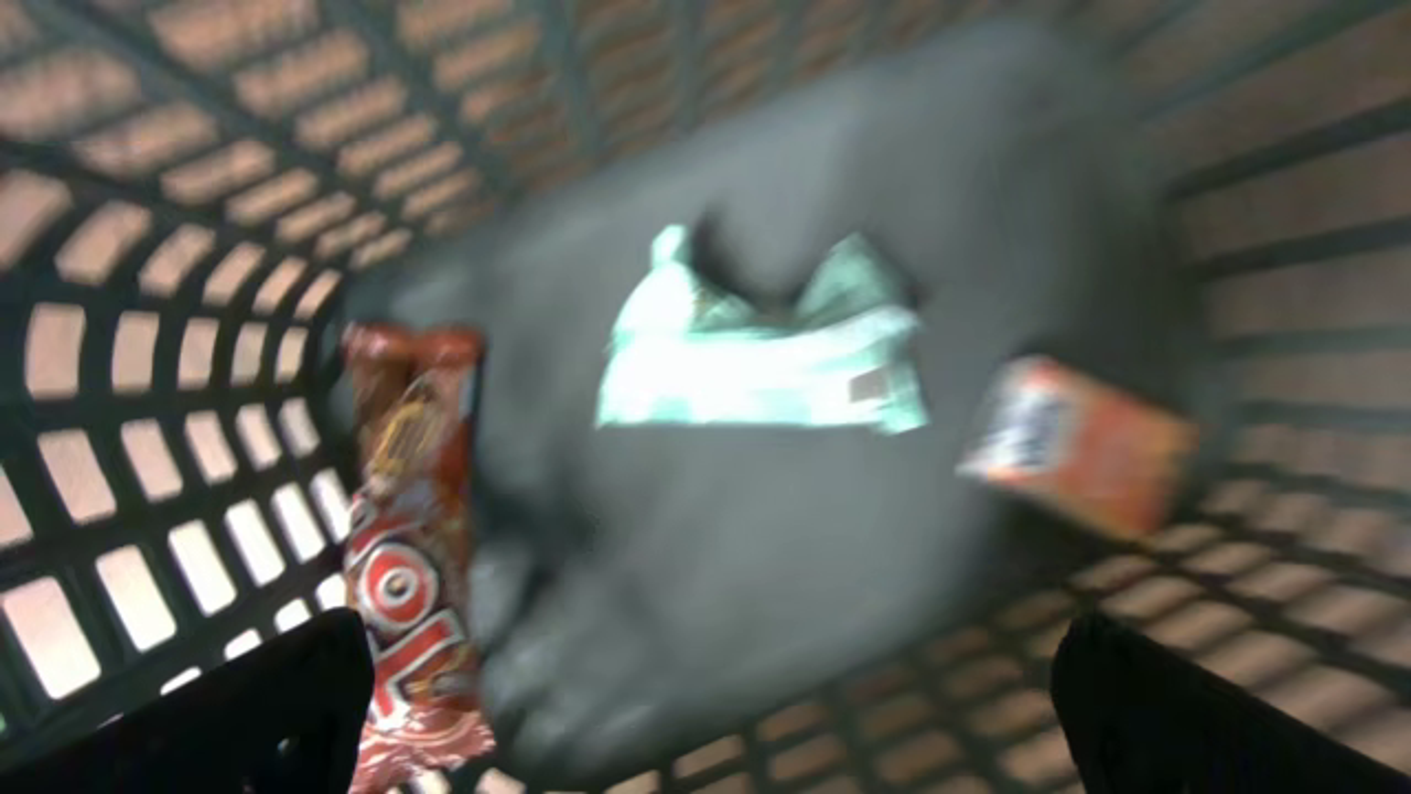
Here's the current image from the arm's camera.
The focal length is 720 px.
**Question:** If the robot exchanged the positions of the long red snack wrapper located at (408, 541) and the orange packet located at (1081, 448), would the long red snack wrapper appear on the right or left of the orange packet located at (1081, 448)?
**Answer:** Right.

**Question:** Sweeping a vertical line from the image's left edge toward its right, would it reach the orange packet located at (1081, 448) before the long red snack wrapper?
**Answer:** No.

